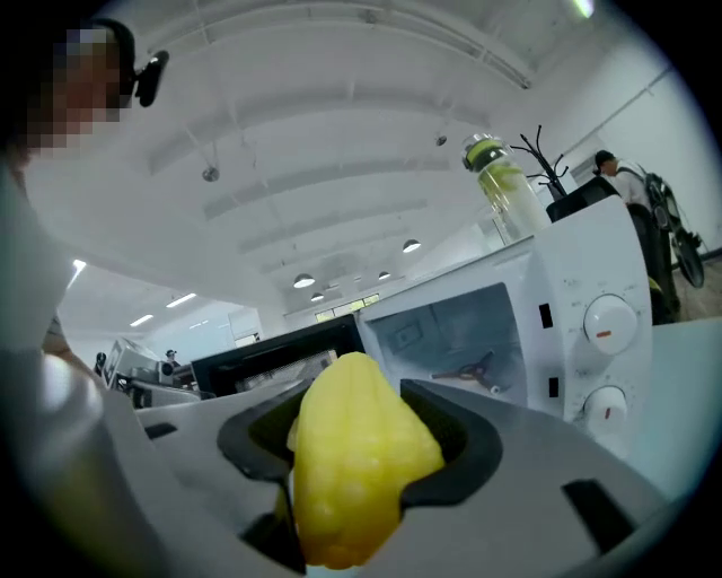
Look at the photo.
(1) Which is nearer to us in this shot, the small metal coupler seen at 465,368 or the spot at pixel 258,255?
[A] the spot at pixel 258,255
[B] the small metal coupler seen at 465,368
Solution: [B]
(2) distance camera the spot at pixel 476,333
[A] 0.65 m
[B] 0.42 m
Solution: [B]
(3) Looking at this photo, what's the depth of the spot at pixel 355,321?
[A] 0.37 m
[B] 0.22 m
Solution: [A]
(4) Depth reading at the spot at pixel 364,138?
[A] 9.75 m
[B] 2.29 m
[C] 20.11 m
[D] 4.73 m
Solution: [B]
